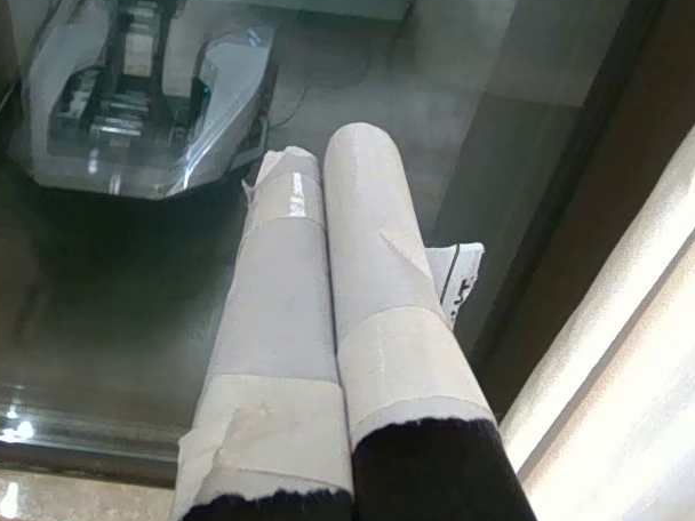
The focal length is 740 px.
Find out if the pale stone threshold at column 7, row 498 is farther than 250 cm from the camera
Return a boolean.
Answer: false
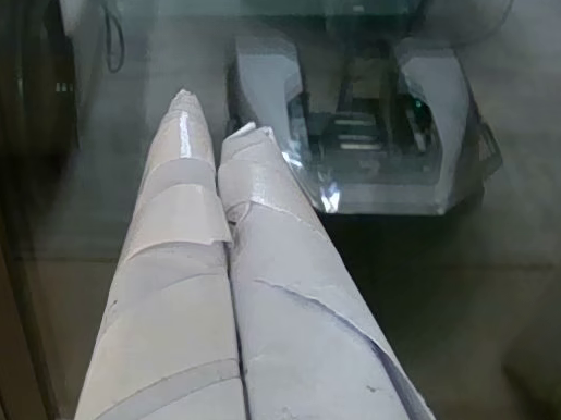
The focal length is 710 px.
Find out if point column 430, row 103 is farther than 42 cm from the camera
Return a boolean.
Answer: true
